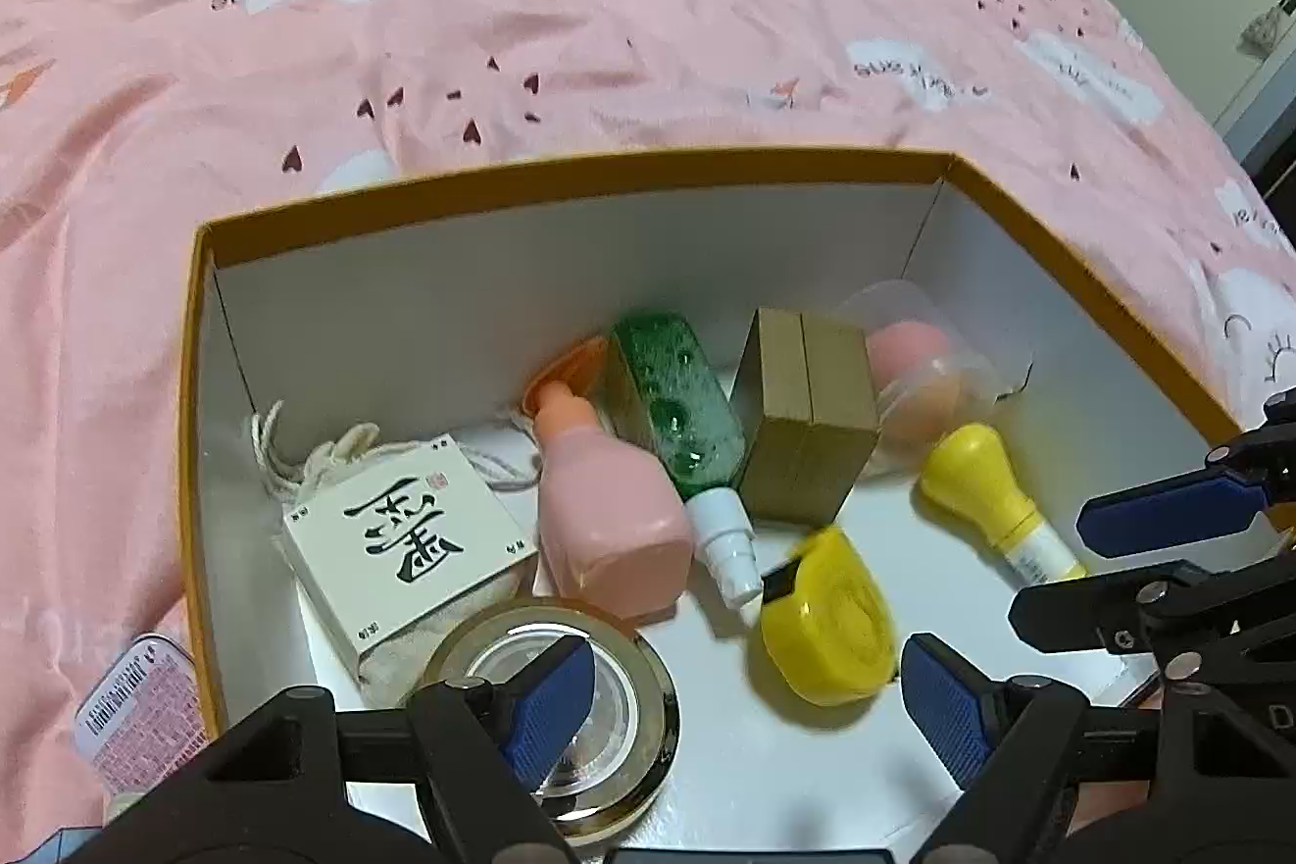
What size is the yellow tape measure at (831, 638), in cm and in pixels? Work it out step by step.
Actual span ≈ 5.1 cm
Opposite edges: (788, 561), (866, 699)
Span in pixels = sqrt((866 - 788)^2 + (699 - 561)^2) = 159 px
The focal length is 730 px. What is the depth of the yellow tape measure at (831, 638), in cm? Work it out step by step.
Depth = focal length * actual span / span in pixels = 730 * 5.1 / 159 = 23.4 cm
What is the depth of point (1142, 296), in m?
0.362
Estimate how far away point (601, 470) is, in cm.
23.4
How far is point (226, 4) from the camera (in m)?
0.352
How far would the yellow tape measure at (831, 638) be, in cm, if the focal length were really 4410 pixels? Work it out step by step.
Depth = focal length * actual span / span in pixels = 4410 * 5.1 / 159 = 141.5 cm
